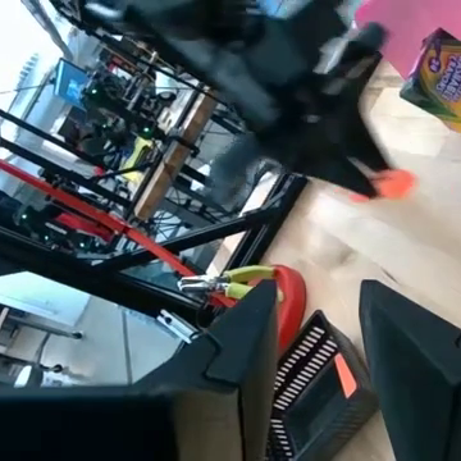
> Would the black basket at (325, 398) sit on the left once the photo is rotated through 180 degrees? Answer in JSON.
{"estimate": "yes"}
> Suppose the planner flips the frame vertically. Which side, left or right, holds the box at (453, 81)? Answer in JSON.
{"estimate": "right"}
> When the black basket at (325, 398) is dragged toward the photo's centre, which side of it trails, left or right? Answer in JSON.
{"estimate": "right"}
